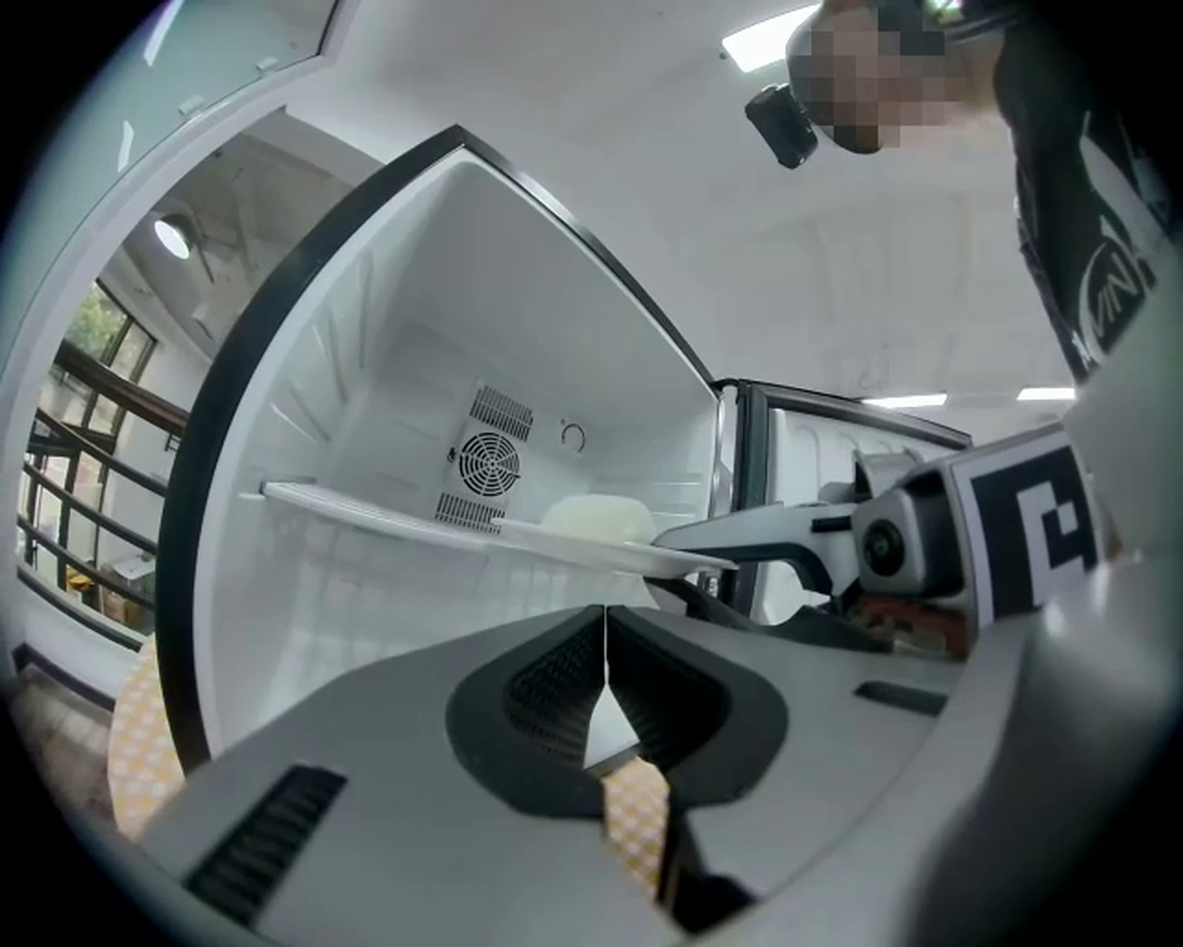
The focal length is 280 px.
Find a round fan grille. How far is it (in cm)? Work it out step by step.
Position in the image: (490, 468)
Opposite edges: (489, 433), (489, 496)
Size in pixels = 496 - 433 = 63 px
True size ~ 8.0 cm
Depth = focal length * true size / size in pixels = 280 * 8.0 / 63 = 35.6 cm
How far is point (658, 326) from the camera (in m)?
0.26
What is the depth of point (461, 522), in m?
0.31
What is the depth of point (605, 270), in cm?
20.4
